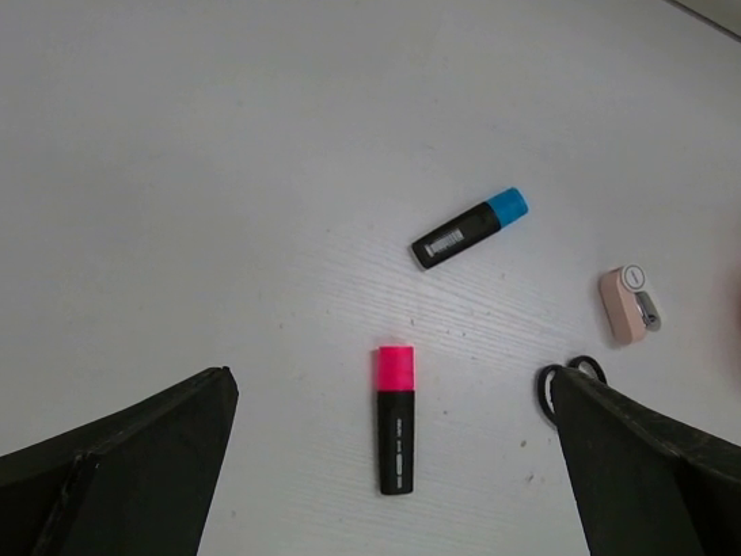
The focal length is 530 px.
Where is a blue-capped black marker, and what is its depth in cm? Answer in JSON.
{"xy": [501, 210], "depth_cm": 42.8}
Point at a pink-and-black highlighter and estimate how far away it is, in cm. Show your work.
Pixel: (396, 370)
Edges: (396, 346), (396, 494)
Apparent span = 494 - 346 = 148 px
True span ≈ 10.3 cm
Distance from the camera = focal length * true span / apparent span = 530 * 10.3 / 148 = 36.9 cm
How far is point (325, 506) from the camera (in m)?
0.361
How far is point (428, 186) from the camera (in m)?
0.428
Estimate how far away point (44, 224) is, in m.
0.335
